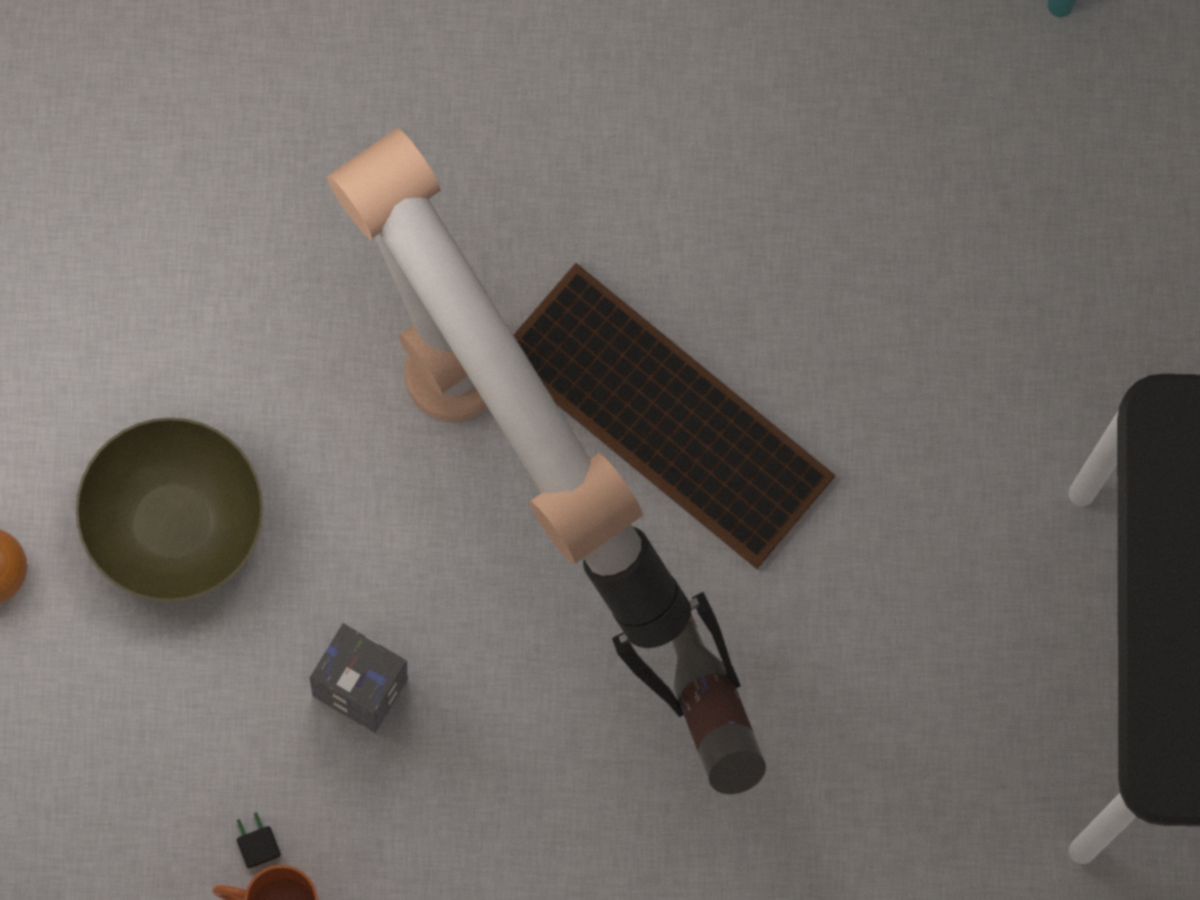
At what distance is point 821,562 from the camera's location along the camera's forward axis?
5.33 metres

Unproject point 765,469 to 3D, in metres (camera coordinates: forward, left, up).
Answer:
(5.328, -0.175, -0.021)

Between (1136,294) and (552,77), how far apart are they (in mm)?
667

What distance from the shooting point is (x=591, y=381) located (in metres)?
5.34

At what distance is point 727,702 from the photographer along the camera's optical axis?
5.12m

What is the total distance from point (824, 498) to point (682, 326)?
0.24 metres

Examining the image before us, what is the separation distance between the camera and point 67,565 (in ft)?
17.39

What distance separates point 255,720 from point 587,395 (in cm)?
49.0

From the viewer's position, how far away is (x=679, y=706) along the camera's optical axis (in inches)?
203.35

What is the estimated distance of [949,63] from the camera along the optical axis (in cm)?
544.2

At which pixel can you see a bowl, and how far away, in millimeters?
(169, 509), 5313 millimeters

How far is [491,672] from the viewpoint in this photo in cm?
529.2

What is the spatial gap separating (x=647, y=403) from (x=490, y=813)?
464 mm

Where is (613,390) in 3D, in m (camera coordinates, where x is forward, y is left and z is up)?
(5.341, -0.014, 0.063)

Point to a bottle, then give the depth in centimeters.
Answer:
(715, 716), 510.6 centimeters

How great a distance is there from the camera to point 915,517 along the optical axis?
17.520 feet
